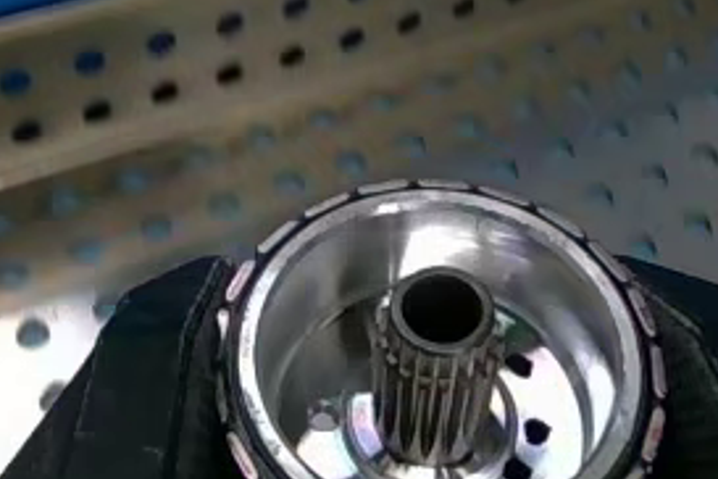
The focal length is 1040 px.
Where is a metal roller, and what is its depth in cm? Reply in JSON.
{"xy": [440, 414], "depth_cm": 7.8}
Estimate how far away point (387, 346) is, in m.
0.078
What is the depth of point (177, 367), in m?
0.076
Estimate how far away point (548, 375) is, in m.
0.086
